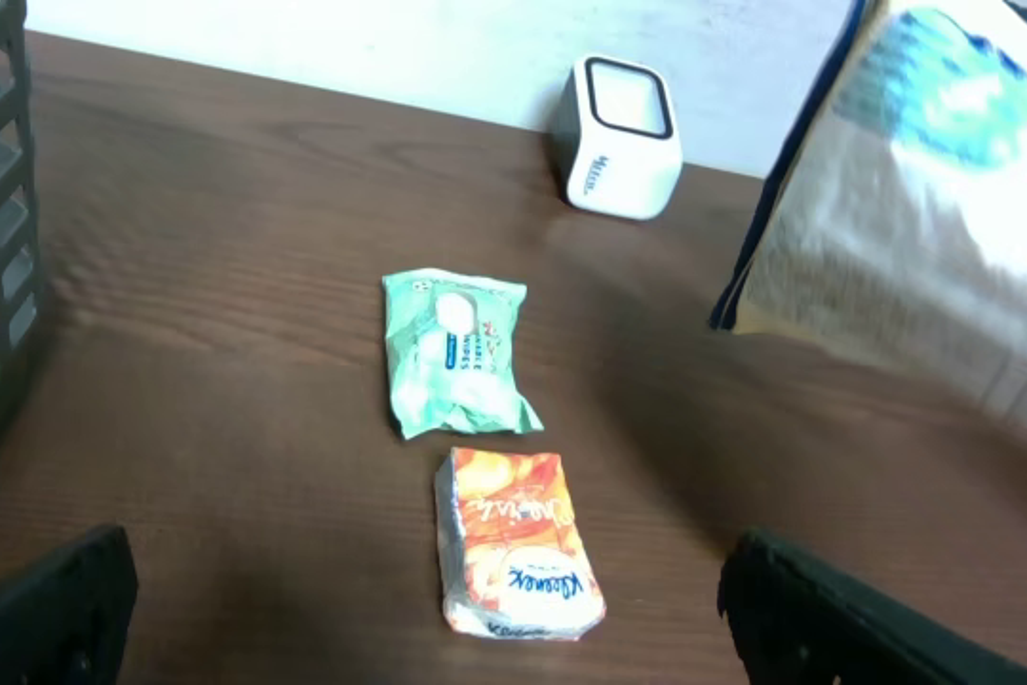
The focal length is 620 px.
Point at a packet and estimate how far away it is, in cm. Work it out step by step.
Location: (451, 313)
Edge pixels: (387, 355), (510, 349)
Size in pixels = √((510 - 387)² + (355 - 349)²) = 123 px
True size ≈ 6.2 cm
Distance = focal length × true size / size in pixels = 620 × 6.2 / 123 = 31.3 cm
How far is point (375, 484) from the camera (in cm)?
27.2
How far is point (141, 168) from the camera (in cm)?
39.9
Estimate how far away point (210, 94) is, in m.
0.494
